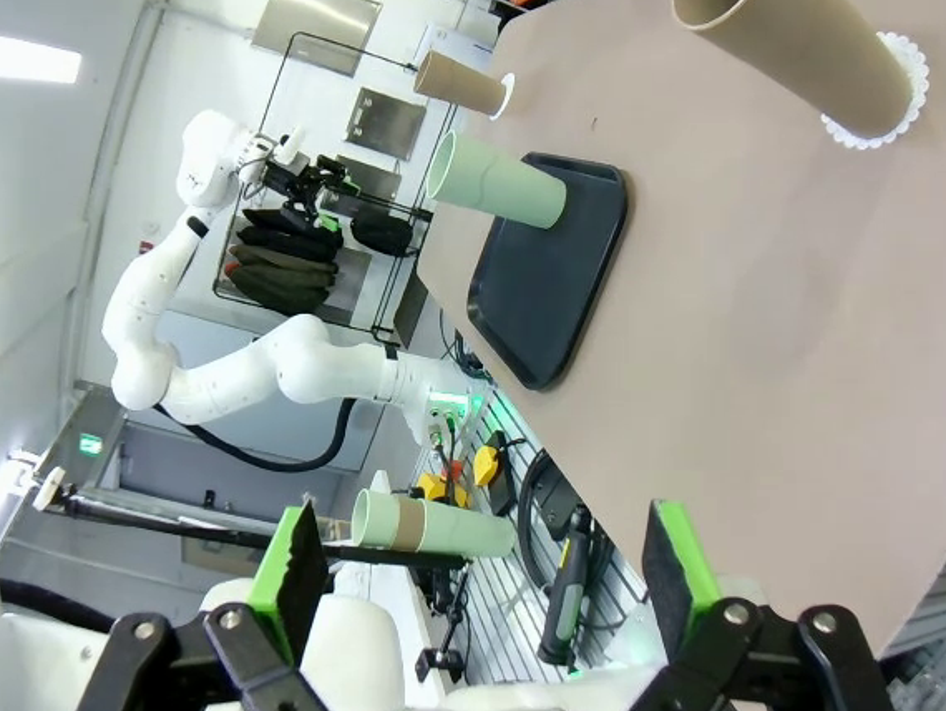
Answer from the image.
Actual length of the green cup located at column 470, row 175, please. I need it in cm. 17.5 cm
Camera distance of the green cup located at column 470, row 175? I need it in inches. 26.2 in
